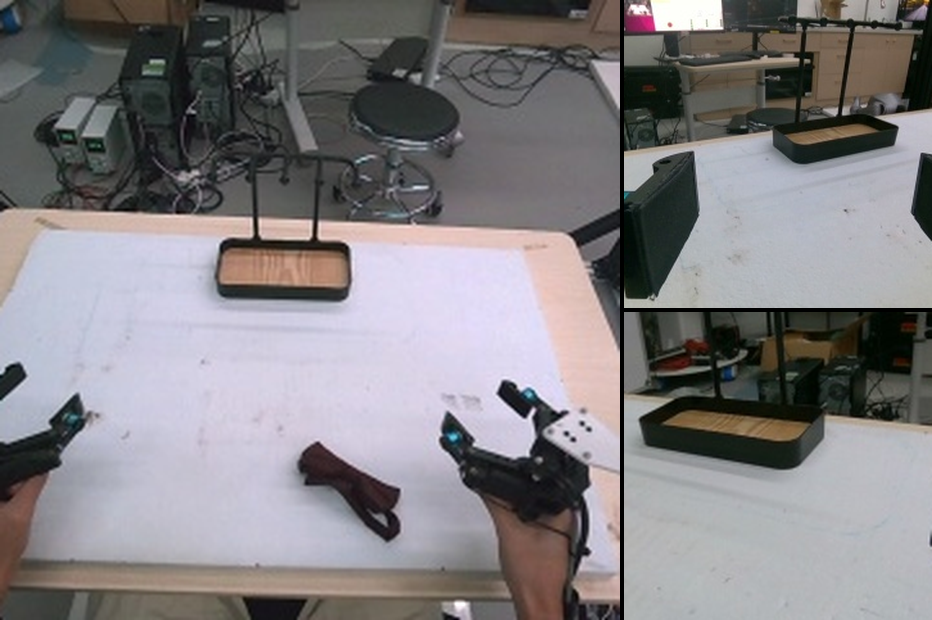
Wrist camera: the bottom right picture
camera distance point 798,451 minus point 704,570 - 12.3 centimeters
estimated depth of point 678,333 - 297.9 centimeters
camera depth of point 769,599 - 25.7 centimeters
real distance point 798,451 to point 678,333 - 284.5 centimeters
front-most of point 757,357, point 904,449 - point 904,449
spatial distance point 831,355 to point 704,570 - 242.3 centimeters
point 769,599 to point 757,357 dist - 326.3 centimeters
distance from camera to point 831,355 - 256.3 centimeters
